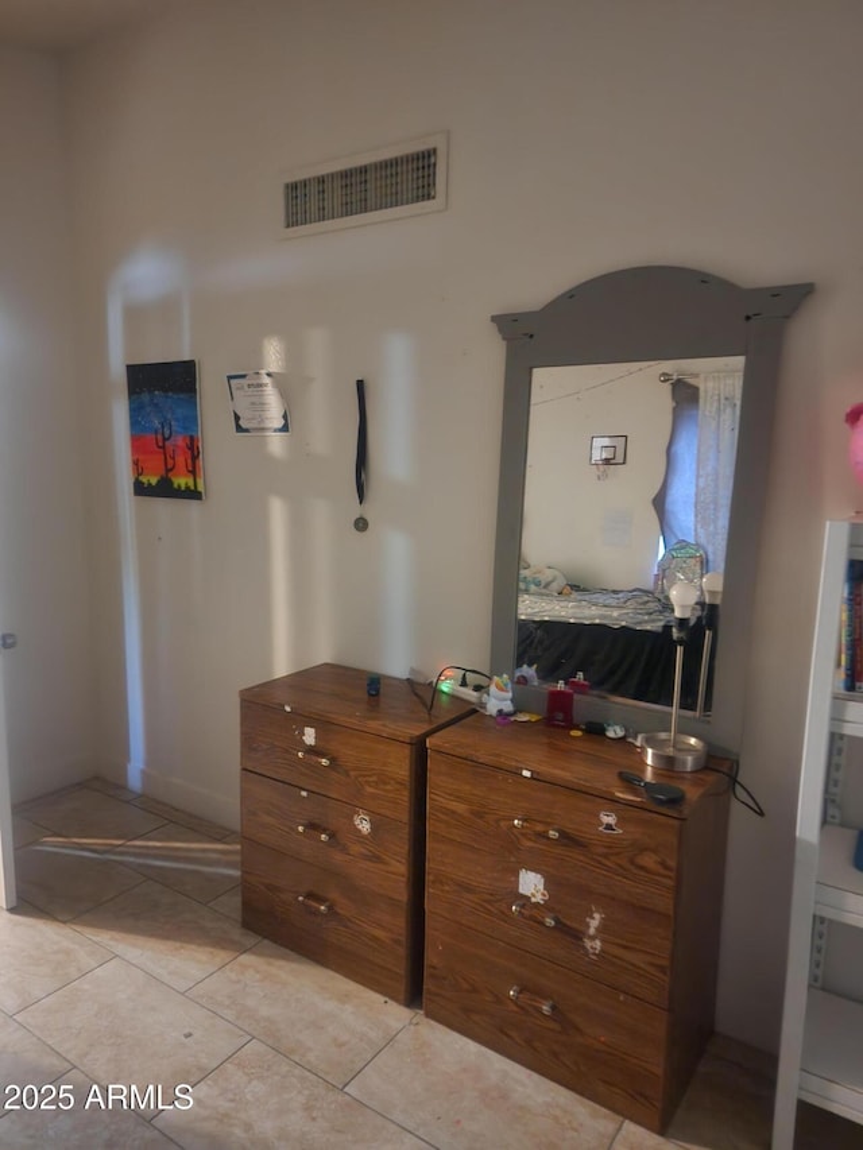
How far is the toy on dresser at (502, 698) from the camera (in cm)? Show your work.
Endpoints: (499, 676), (499, 717)
True size ≈ 10.8 cm
Size in pixels = 717 − 676 = 41 px
Focal length ≈ 750 px
Depth = focal length × true size ÷ size in pixels = 750 × 10.8 ÷ 41 = 197.6 cm
